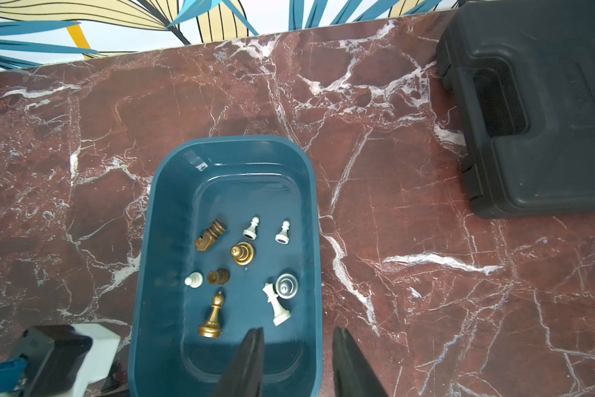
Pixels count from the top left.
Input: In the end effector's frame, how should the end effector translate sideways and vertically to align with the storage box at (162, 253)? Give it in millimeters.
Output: 140 to the left, 64 down
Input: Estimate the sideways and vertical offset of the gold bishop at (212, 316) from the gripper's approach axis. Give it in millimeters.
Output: 92 to the left, 129 down
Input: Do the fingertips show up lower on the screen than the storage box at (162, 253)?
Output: yes
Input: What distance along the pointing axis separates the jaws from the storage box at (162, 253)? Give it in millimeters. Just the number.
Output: 136
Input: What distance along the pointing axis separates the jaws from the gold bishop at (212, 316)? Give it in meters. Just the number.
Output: 0.118
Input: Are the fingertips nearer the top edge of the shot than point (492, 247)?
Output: no
